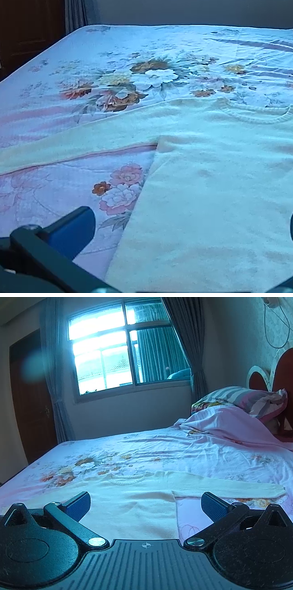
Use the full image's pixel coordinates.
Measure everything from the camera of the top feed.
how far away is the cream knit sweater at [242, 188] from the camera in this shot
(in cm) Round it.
I'd estimate 46 cm.
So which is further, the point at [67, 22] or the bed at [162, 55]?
The point at [67, 22], I'd say.
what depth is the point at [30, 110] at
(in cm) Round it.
It's 77 cm away.
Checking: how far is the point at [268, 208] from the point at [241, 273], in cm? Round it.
approx 12 cm
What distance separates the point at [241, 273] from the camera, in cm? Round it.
The depth is 33 cm.
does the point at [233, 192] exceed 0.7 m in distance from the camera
nope
